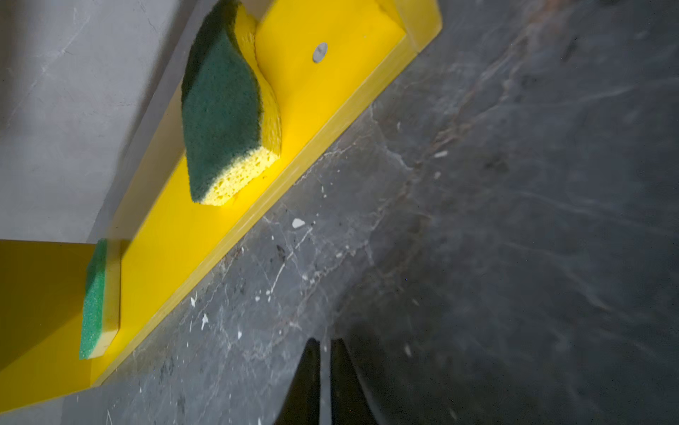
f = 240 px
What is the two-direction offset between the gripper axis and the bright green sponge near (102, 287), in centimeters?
25.0cm left, 10.6cm down
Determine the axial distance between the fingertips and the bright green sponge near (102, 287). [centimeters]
14.8cm
